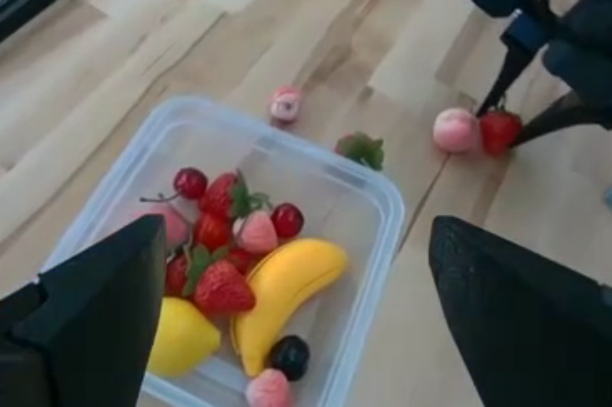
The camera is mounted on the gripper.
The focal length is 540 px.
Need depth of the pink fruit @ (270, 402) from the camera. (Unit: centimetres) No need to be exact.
32 cm
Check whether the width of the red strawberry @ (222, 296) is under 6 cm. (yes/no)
yes
